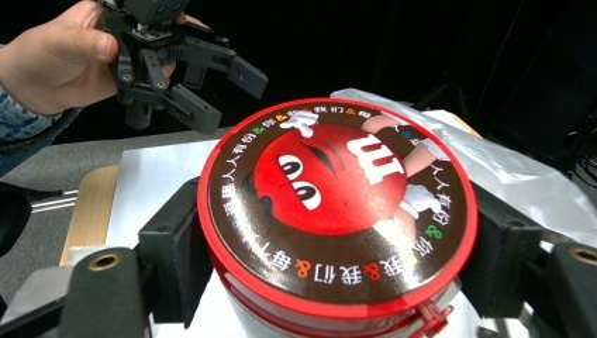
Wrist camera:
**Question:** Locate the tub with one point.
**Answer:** 338,211

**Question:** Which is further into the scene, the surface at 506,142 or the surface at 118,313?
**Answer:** the surface at 506,142

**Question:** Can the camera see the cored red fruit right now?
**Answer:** nope

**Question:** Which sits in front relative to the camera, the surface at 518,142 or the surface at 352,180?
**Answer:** the surface at 352,180

